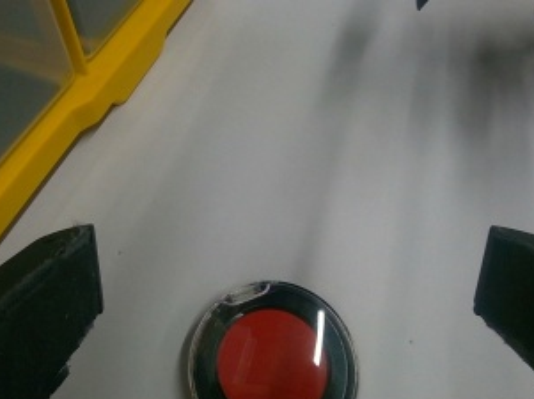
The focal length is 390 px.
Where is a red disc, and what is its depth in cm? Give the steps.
Pixel: (274, 367)
Opposite edges: (217, 367), (327, 367)
Size in the image = 327 - 217 = 110 px
Actual size ~ 4.1 cm
Distance from the camera = focal length * actual size / size in the image = 390 * 4.1 / 110 = 14.5 cm
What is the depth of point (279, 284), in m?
0.157
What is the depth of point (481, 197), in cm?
20.4
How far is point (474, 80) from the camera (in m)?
0.254
